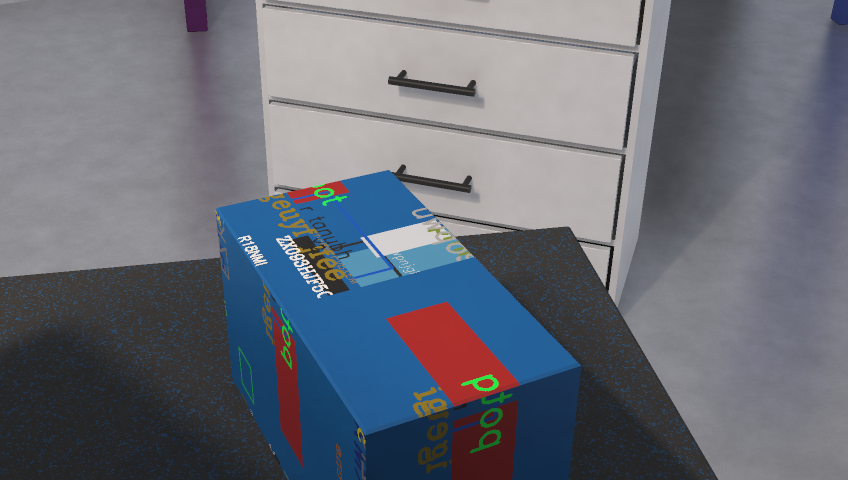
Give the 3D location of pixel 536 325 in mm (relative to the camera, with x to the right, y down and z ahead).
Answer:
(34, 25, 325)

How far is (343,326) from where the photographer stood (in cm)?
32.3

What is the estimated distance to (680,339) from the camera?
1.55m

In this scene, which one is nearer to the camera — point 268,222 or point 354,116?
point 268,222

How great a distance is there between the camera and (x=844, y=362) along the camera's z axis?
59.65 inches

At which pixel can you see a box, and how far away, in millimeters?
[386, 343], 316 millimeters

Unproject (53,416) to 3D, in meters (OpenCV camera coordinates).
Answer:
(-0.137, 0.065, 0.403)

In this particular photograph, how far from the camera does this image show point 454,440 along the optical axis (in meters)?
0.30

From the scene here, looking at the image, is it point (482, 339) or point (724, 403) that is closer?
point (482, 339)

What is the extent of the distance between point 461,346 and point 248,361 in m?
0.10

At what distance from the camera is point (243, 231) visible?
368 mm

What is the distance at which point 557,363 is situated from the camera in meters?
0.31

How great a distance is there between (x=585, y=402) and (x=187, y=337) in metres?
0.16

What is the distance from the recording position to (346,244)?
362 mm

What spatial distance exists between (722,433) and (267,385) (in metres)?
1.12

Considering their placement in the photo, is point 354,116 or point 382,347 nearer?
point 382,347

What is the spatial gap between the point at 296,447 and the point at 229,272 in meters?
0.07

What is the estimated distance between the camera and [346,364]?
30.8 centimetres
